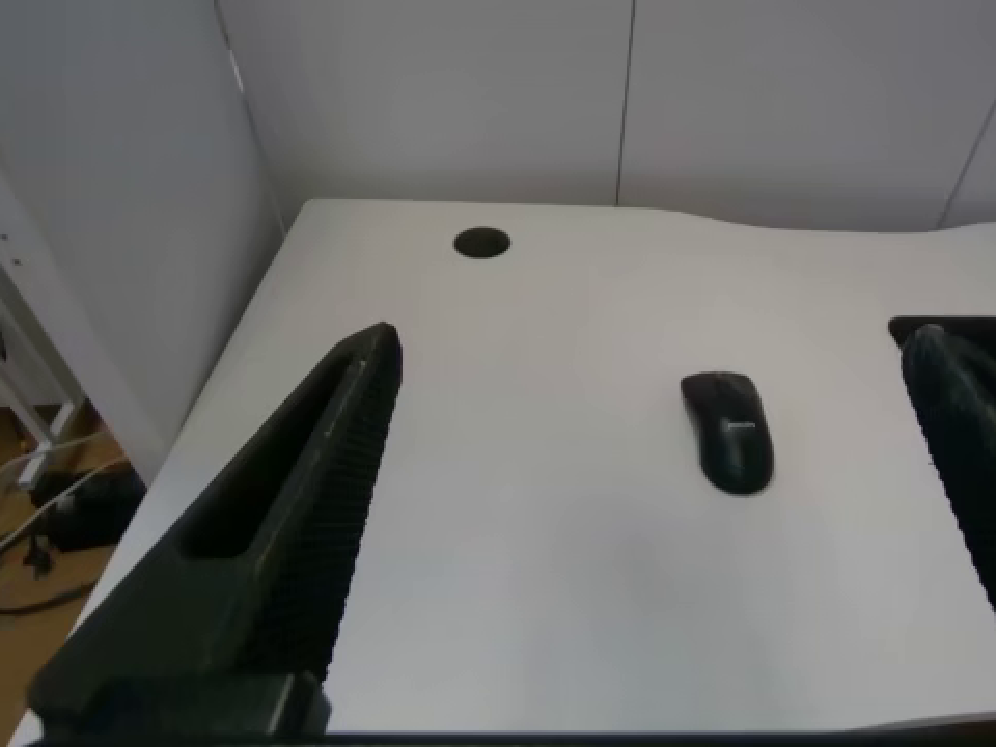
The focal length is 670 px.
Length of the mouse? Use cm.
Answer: 10.0 cm
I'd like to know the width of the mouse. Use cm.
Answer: 5.0 cm
